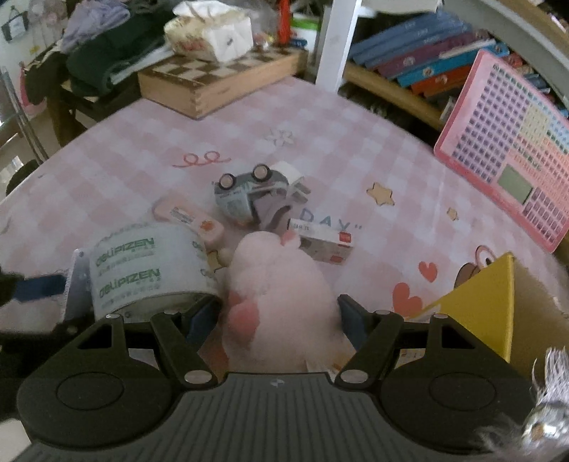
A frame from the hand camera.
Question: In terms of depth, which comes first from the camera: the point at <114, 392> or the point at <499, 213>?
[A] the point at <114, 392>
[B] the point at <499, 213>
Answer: A

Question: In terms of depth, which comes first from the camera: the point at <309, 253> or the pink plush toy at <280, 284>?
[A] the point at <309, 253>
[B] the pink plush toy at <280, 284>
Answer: B

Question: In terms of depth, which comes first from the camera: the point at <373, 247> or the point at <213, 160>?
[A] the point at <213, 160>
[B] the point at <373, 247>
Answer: B

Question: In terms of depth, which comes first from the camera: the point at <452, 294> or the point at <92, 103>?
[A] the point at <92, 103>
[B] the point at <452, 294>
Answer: B

